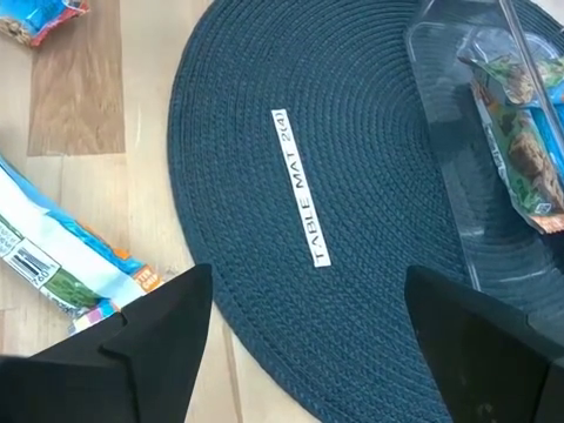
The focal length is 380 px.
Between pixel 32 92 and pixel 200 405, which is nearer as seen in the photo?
pixel 200 405

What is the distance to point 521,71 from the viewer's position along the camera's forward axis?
234mm

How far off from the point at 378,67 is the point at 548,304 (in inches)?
6.97

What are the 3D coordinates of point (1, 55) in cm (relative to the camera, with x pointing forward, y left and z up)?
(19.3, 14.7, 8.1)

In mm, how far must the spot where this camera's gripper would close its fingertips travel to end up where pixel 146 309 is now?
49

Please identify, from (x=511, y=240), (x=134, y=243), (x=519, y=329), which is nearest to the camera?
(x=519, y=329)

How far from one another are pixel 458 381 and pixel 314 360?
10.3 centimetres

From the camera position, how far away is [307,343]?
0.586 ft

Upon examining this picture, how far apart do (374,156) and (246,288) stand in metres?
0.111

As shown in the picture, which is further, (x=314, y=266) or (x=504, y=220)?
(x=504, y=220)

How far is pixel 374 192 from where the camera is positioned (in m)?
0.219

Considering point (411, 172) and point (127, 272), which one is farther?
point (411, 172)

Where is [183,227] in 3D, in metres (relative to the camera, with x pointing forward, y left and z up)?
(0.184, 0.048, -0.008)

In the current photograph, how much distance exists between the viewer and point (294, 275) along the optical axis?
0.189m

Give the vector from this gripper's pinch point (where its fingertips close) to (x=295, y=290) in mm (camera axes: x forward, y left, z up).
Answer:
(77, 1, -20)

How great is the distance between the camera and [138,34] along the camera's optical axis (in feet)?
0.719

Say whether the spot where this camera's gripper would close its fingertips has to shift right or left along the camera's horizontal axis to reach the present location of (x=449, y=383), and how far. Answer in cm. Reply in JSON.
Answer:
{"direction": "right", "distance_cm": 3.0}

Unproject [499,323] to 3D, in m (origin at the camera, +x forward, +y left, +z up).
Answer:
(0.071, -0.040, -0.021)

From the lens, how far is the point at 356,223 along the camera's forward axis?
209 millimetres

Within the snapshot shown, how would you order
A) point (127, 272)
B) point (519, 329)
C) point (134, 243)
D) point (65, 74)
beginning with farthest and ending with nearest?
1. point (65, 74)
2. point (134, 243)
3. point (127, 272)
4. point (519, 329)

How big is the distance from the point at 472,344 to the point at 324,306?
0.373 ft

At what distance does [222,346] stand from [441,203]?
150 mm

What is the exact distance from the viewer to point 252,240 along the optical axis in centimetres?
19.0

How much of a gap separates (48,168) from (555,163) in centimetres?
27.4

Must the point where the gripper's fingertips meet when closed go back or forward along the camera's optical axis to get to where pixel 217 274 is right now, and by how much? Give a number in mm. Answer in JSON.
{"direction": "forward", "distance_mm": 71}

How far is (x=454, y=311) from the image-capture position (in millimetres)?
83

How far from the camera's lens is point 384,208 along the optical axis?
217 millimetres
